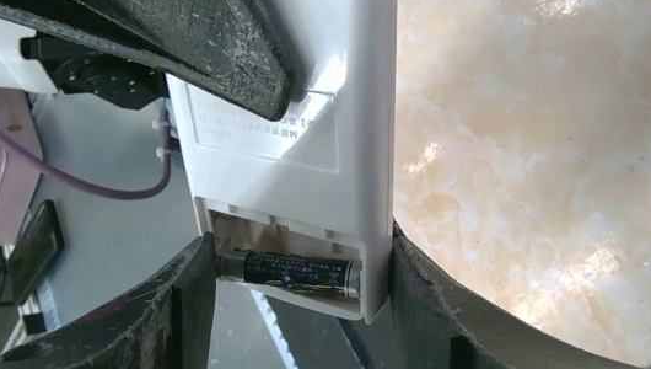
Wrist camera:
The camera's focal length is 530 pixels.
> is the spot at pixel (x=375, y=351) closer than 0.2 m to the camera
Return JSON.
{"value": false}
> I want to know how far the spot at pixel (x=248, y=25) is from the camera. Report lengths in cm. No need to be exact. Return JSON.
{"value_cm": 10}
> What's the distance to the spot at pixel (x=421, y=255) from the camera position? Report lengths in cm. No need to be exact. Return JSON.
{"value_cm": 13}
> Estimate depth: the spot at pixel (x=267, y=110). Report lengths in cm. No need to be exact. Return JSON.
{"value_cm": 11}
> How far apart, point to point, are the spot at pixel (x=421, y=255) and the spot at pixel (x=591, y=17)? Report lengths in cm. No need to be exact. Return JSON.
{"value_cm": 19}
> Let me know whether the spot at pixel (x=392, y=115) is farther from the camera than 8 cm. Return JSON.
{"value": true}
